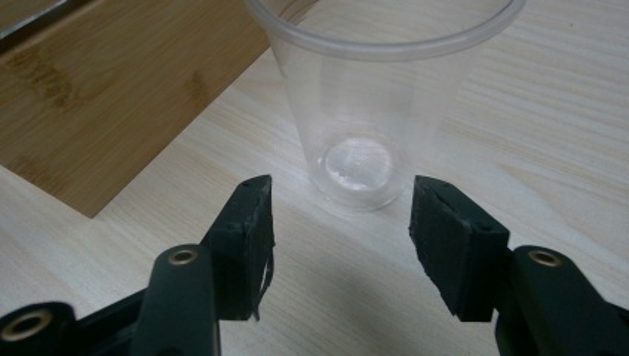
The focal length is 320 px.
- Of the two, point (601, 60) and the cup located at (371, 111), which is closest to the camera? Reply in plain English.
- Point (601, 60) and the cup located at (371, 111) differ in depth, and the closer of them is the cup located at (371, 111).
